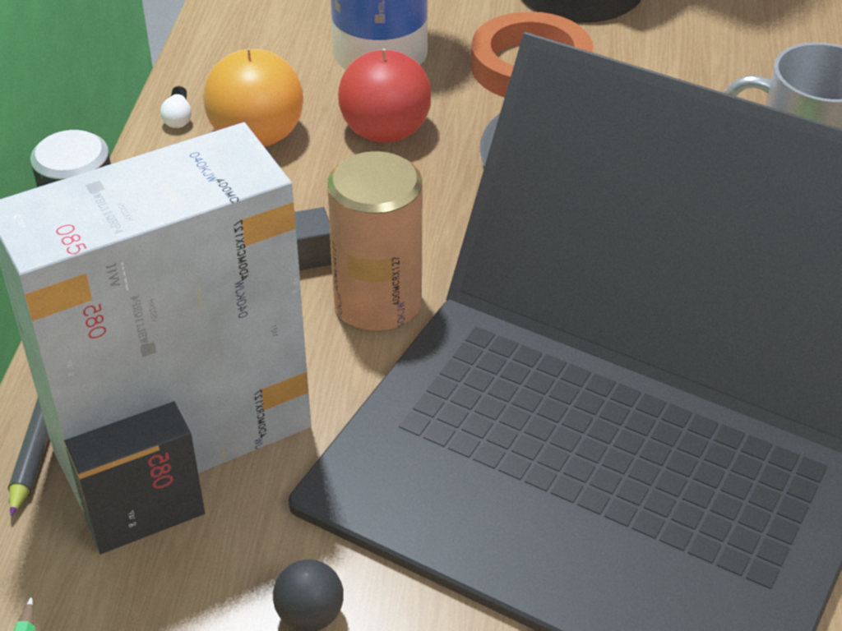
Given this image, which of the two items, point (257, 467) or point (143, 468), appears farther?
point (257, 467)

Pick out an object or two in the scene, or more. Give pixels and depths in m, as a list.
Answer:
- ball (307, 595): 0.802 m
- box (136, 476): 0.837 m

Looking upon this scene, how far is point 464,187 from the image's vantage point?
113.3cm

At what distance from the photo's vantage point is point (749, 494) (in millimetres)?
891

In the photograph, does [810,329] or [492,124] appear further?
[492,124]

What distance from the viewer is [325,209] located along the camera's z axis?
1.06 meters

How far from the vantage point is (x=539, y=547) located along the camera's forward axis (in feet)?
2.82

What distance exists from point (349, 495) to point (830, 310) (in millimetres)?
339

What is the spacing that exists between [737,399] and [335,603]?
12.52 inches

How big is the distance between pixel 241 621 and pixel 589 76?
435mm

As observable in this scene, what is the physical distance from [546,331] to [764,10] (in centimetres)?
51.7

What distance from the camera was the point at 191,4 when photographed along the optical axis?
1.33 m

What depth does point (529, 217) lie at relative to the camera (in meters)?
0.98

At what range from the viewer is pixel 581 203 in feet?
3.17

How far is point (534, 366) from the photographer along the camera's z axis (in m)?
0.97

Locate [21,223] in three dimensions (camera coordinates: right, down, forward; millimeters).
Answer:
(-223, -52, 767)

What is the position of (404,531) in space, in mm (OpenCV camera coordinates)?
(-10, 137, 868)

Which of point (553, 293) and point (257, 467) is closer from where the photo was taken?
point (257, 467)
